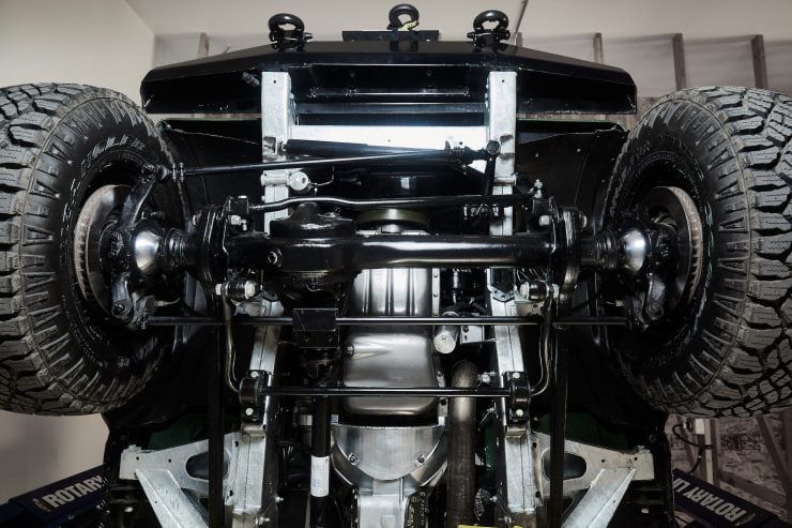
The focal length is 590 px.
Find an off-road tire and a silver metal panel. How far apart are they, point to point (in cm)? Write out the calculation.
Off-road tire: pixel (735, 251), depth: about 138.8 cm
Silver metal panel: pixel (395, 136), depth: about 177.7 cm
Gap in the image plane: about 87.7 cm
Depth gap = 177.7 - 138.8 = 38.9 cm
Straight-line distance = sqrt(gap in the image plane^2 + depth gap^2) = sqrt(87.7^2 + 38.9^2) = 95.9 cm
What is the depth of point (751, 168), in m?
1.398
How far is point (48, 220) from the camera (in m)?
1.415
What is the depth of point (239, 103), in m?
2.003
